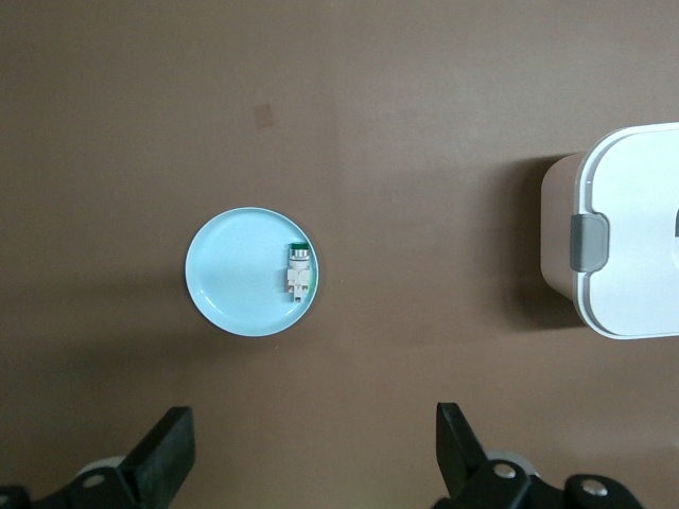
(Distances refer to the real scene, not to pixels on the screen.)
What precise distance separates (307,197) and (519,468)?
502mm

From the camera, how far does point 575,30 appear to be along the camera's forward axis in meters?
0.553

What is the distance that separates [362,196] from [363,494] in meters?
0.475

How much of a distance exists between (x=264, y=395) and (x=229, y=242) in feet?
0.781

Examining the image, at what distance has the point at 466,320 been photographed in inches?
24.27

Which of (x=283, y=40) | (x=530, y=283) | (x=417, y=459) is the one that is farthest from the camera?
(x=417, y=459)

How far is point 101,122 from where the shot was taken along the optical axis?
55.0cm

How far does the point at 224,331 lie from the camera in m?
0.606

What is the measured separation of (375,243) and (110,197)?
374mm

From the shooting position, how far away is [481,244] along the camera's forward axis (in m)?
0.598

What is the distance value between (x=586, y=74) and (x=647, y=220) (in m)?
0.243

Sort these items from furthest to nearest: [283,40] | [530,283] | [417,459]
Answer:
[417,459], [530,283], [283,40]

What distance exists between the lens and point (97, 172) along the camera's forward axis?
0.561 meters

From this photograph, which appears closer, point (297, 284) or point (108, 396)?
point (297, 284)

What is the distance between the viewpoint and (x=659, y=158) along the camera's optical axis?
17.13 inches

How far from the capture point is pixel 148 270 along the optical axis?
58.6cm

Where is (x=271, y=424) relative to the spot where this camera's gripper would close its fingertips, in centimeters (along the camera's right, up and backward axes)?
(-10.1, -19.4, -46.8)

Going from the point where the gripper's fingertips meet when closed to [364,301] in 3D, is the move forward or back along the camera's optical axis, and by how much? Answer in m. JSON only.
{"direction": "forward", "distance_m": 0.442}

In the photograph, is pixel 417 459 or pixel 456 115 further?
pixel 417 459

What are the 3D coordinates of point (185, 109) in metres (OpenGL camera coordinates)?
(-0.213, 0.201, -0.551)

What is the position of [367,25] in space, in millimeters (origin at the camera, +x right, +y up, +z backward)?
(33, 310, -542)

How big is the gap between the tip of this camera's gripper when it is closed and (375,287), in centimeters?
44.3

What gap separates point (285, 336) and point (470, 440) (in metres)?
0.508

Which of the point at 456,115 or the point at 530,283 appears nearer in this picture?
the point at 456,115

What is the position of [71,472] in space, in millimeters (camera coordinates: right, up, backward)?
(-421, -332, -633)

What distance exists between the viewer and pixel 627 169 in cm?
43.7

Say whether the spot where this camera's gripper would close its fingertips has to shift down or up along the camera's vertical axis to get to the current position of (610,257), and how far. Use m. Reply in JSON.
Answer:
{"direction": "up", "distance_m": 0.064}
